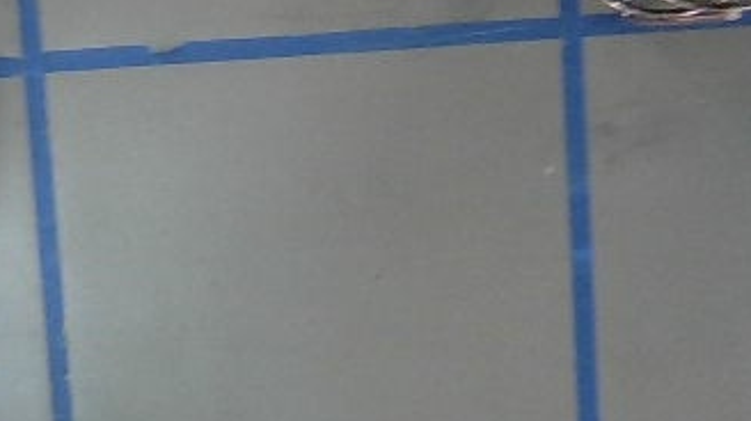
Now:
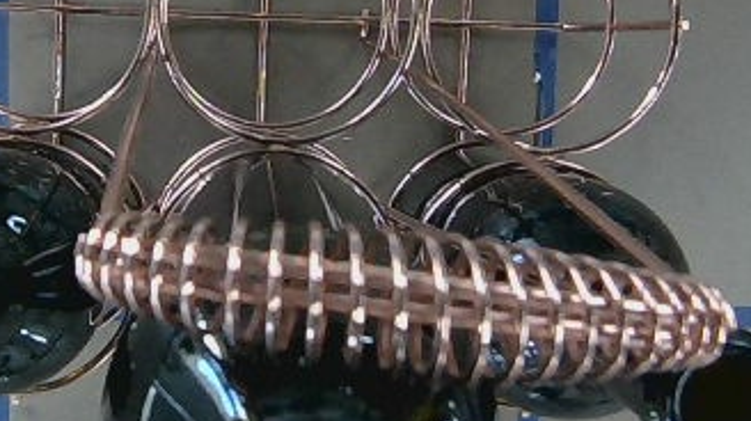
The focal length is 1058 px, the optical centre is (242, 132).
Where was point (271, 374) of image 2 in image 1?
moved
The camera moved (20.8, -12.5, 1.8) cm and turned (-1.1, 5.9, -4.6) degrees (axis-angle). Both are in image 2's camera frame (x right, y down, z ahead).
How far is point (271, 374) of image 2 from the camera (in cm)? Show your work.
Same point in image 1: it moved, so can't triangulate
Depth by eye: about 16.6 cm
